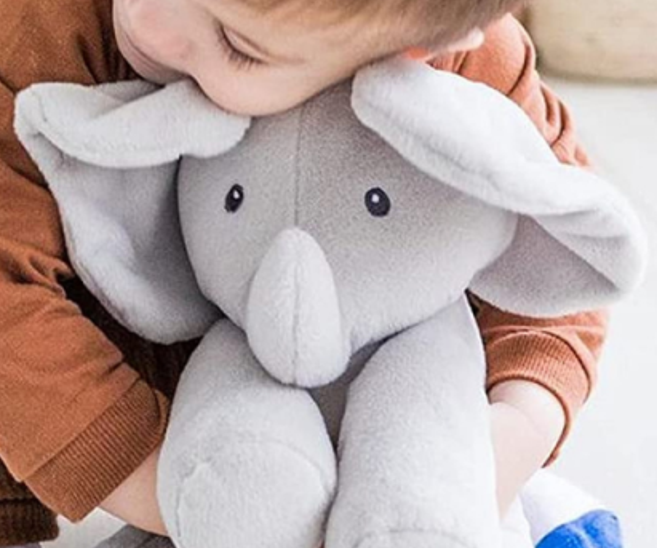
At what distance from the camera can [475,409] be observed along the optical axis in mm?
780

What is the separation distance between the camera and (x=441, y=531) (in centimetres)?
71

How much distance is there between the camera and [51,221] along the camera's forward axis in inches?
32.5

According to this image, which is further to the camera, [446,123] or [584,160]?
[584,160]

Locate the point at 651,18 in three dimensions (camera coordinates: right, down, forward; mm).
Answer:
(408, -324, 2504)

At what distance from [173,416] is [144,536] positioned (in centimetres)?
10

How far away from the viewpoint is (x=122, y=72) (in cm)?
88

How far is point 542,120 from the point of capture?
0.91 meters

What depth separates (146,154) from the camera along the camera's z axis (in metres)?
0.78

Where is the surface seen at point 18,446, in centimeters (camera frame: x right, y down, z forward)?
(-13, 7, 80)

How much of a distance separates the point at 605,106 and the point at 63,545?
58.6 inches

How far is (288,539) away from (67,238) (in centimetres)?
17

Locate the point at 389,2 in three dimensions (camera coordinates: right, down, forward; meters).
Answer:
(0.02, -0.10, 0.71)

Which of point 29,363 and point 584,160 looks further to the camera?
point 584,160

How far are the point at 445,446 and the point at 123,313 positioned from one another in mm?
160

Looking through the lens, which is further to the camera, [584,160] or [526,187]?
[584,160]

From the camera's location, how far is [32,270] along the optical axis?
0.81m

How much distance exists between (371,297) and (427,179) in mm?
52

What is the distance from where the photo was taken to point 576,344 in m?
0.89

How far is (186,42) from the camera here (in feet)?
2.52

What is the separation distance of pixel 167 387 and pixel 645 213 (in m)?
0.97
